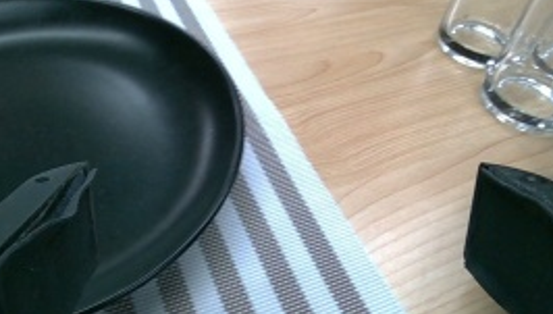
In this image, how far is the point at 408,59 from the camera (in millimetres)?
321

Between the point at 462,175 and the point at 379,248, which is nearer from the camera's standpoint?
the point at 379,248

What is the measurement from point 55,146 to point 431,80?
23.6 cm

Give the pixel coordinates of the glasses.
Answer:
(529, 25)

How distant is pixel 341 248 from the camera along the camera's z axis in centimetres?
21.1

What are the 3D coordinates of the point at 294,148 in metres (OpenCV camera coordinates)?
(0.009, -0.004, 0.249)

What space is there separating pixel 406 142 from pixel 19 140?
20.8 cm

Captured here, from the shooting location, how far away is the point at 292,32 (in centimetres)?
32.4

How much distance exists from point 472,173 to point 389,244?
0.075 m

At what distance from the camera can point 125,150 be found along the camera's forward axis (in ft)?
0.725

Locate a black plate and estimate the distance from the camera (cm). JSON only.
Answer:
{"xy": [9, 119], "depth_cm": 22.2}

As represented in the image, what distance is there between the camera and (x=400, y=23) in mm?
352

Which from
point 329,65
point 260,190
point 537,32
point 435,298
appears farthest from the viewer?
point 329,65

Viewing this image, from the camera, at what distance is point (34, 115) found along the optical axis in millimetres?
227

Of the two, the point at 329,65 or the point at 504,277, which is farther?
the point at 329,65

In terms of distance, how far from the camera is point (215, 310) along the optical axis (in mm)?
182

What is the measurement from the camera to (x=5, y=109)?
0.741 feet

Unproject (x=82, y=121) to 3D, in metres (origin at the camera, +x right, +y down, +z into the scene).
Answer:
(-0.102, -0.019, 0.230)

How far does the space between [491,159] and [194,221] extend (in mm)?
179
